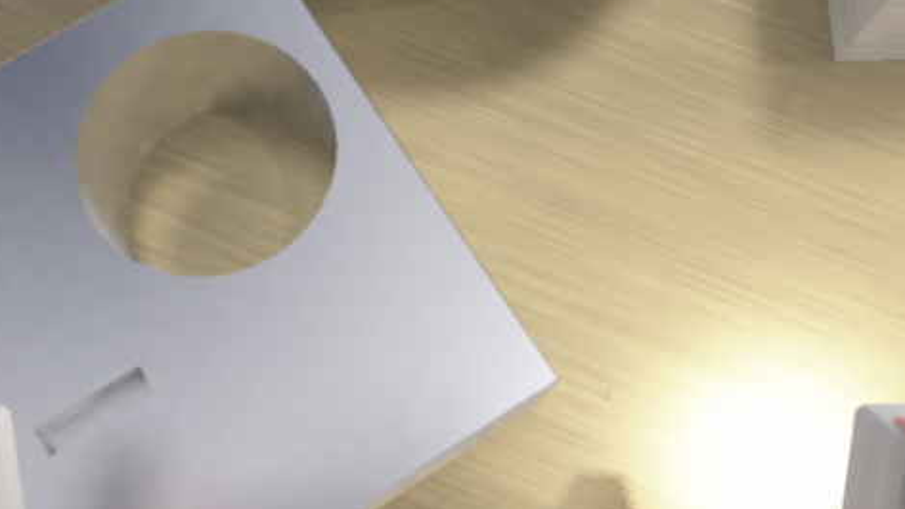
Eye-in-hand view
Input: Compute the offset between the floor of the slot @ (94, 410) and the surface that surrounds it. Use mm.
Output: 5 mm
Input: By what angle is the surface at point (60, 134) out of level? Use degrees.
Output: 0°
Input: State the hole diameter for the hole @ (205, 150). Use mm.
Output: 46 mm
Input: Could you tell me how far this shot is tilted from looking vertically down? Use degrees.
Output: 17°
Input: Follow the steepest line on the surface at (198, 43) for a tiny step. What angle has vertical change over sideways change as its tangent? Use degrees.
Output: 90°
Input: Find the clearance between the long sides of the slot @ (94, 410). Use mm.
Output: 5 mm
